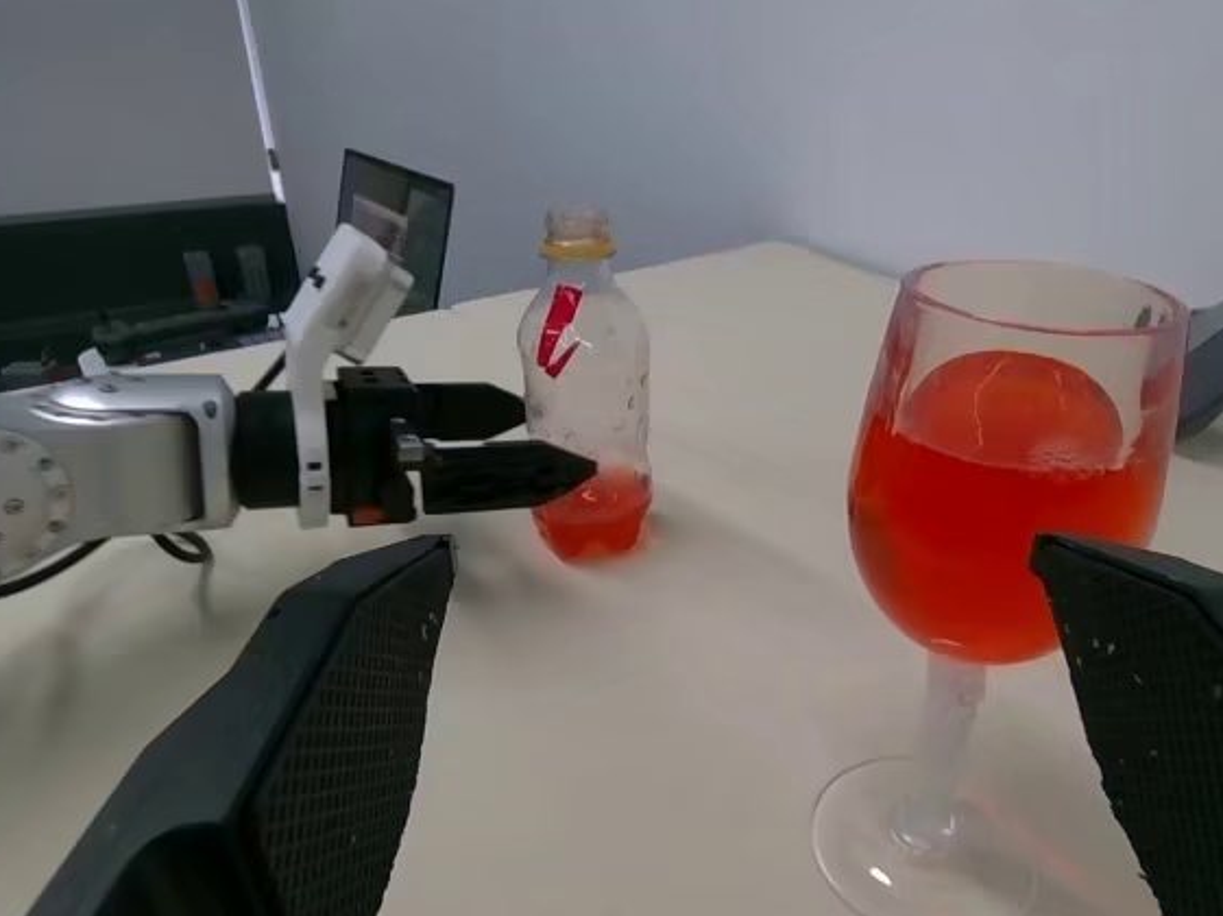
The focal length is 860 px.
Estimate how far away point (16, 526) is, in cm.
28.2
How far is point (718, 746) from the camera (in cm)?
30.0
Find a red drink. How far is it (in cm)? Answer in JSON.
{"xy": [594, 522], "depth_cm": 39.1}
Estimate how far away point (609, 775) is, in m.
0.288
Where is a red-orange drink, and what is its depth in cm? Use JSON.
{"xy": [1001, 448], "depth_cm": 17.9}
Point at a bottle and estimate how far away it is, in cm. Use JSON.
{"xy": [585, 339], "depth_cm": 35.4}
